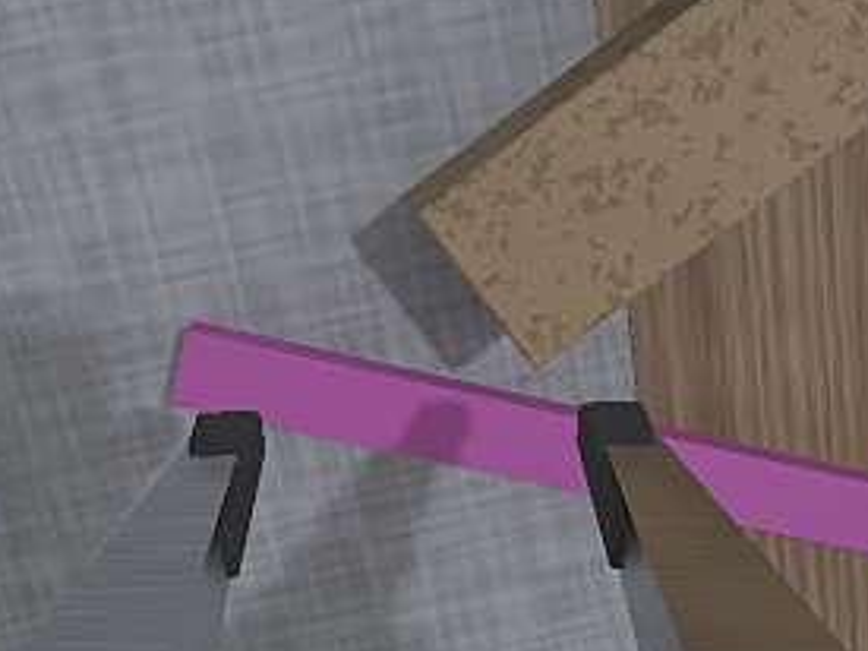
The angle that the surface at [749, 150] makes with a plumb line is 90°.
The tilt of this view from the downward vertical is 15°.
